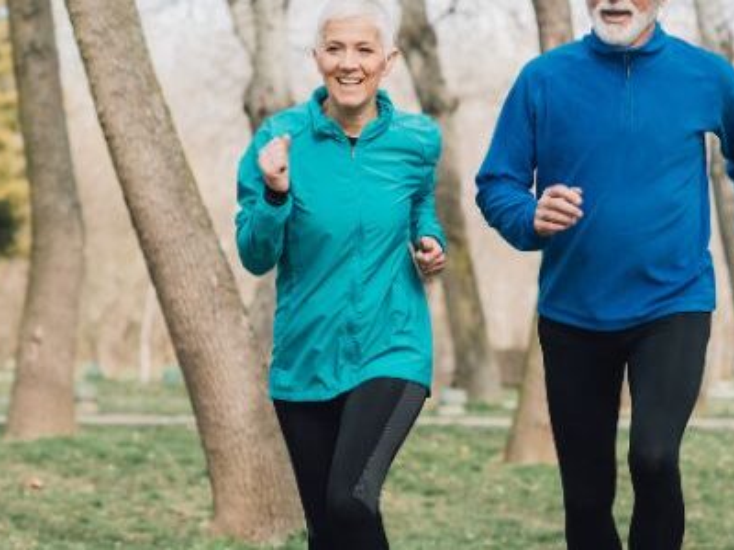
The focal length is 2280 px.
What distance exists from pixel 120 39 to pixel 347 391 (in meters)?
5.55

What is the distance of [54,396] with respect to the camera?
62.3 feet

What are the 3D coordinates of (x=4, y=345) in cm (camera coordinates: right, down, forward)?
(-1100, 215, 6918)

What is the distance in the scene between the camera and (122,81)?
1140 cm

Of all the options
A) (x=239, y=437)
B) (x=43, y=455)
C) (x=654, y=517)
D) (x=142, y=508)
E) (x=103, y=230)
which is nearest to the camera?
(x=654, y=517)

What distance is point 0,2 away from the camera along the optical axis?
49914 mm

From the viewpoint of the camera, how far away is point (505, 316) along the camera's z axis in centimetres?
7073

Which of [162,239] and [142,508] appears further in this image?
[142,508]

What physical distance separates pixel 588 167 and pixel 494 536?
6.54 metres

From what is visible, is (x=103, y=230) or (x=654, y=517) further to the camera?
(x=103, y=230)

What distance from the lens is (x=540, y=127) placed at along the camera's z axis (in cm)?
616

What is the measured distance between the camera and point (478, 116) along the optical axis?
56.0m

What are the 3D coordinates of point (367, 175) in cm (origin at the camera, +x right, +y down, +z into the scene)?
(0, -27, 618)

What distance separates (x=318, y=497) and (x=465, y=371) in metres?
23.1

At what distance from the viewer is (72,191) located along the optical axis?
18.9 m

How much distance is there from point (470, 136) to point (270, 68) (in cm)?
3138

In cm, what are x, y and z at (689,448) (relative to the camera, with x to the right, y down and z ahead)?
(278, 150, 1966)

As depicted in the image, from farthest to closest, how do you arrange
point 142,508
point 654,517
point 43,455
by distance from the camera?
point 43,455
point 142,508
point 654,517

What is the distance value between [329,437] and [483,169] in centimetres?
86

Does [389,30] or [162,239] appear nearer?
[389,30]

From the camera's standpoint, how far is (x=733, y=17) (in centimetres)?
2909

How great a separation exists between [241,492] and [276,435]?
1.10ft

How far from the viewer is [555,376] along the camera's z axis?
6236mm
